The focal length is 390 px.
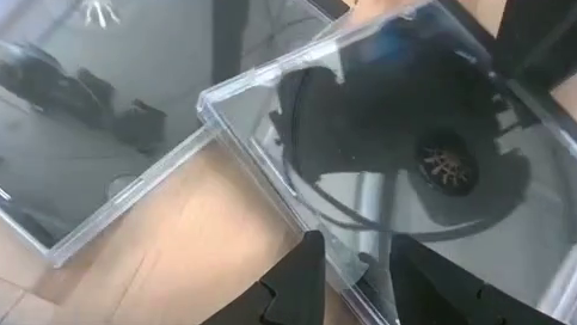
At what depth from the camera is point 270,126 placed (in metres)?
0.138

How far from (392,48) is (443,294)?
0.128 m

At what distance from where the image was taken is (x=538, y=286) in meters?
0.134

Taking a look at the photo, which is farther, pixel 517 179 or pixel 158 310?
pixel 517 179

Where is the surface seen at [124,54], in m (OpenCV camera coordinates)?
(-0.054, -0.036, 0.137)

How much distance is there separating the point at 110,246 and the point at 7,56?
0.067 m

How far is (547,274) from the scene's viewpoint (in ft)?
0.452

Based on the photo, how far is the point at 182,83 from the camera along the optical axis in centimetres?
13.8

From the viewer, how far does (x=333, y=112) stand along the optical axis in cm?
14.7

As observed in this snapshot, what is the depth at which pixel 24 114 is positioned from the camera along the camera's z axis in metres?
0.118

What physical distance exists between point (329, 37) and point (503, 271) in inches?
4.51

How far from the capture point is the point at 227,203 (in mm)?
123

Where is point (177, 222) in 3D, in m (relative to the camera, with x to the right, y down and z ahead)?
(-0.032, 0.018, 0.116)

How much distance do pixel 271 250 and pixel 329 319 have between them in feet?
0.088

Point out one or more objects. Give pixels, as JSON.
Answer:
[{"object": "clear jewel case", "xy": [418, 179]}]

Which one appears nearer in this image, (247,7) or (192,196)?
(192,196)

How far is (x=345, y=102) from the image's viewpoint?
0.493ft

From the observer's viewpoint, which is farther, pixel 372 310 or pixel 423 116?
pixel 423 116
